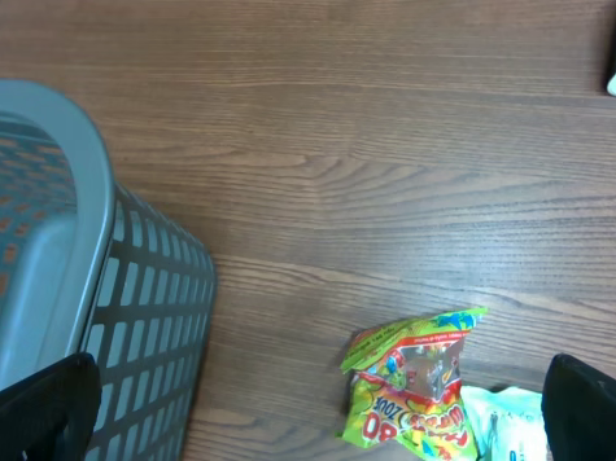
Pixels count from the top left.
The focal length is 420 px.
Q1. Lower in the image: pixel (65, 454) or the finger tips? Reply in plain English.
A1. Pixel (65, 454) is lower in the image.

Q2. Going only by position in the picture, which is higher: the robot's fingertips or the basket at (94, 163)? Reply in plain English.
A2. In the picture, the basket at (94, 163) appears higher than the robot's fingertips.

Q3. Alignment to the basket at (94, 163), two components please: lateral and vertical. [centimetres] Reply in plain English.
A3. Aligning the claw with the basket at (94, 163) in the tool frame takes 10.2 centimeters left and 1.4 centimeters up.

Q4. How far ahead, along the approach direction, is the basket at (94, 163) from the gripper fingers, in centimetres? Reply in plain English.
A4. The forward distance from the fingertips along the gripper's axis to the basket at (94, 163) is 11.7 centimeters.

